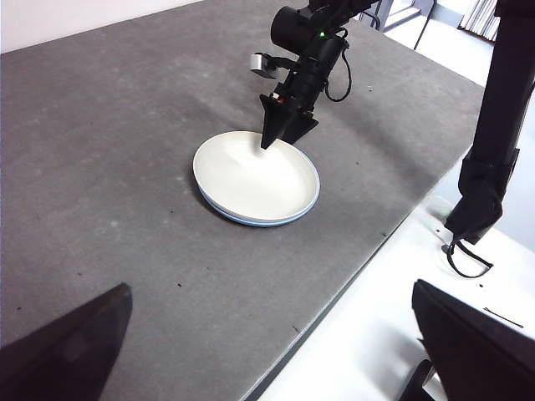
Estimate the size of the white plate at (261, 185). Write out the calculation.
Physical size ~ 20.4 cm
Opposite edges: (194, 159), (317, 197)
Size in the image = sqrt((317 - 194)**2 + (197 - 159)**2) = 129 px
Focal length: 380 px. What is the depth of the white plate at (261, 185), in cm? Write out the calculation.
Distance = focal length * physical size / size in the image = 380 * 20.4 / 129 = 60.1 cm
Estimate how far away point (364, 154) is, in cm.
72.8
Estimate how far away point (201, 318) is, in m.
0.468
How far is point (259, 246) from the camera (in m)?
0.551
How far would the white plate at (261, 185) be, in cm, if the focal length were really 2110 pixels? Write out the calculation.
Distance = focal length * physical size / size in the image = 2110 * 20.4 / 129 = 333.7 cm
